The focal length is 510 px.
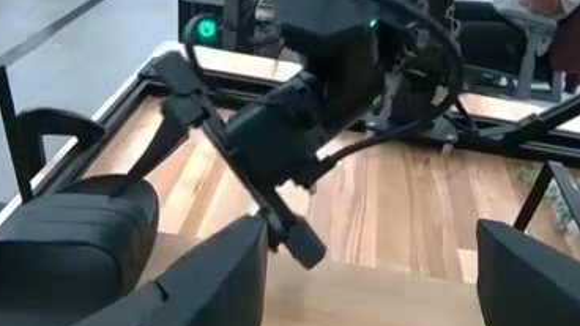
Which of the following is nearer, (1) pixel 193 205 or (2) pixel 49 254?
(2) pixel 49 254

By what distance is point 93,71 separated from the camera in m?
2.634

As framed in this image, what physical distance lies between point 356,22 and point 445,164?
39.0cm

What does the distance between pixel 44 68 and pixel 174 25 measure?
87.0 centimetres

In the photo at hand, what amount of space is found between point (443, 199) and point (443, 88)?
171 mm

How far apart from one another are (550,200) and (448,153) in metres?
0.145

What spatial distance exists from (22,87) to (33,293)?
234.8 cm

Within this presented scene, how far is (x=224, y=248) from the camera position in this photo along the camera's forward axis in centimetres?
9.0

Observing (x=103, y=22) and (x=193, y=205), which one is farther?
(x=103, y=22)

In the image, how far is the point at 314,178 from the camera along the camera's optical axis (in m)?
0.405

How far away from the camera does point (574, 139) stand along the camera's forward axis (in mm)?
706

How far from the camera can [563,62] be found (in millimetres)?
2024

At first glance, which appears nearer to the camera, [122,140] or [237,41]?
[122,140]

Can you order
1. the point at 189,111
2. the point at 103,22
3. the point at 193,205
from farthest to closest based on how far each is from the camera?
the point at 103,22, the point at 193,205, the point at 189,111

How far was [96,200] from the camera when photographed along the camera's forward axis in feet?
1.337

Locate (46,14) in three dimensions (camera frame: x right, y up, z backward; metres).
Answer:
(-1.425, 0.873, -3.104)

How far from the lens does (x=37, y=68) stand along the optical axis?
2.579 metres

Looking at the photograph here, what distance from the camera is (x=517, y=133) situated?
0.683 meters

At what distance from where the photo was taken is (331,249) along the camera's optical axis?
51.9cm

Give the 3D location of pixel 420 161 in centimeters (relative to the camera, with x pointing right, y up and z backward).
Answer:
(17.4, 0.2, -67.0)

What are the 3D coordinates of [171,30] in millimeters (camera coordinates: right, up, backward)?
(-713, 803, -3147)

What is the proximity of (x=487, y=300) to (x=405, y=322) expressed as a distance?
0.325 meters

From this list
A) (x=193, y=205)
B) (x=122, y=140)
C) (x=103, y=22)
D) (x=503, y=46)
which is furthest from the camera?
(x=103, y=22)
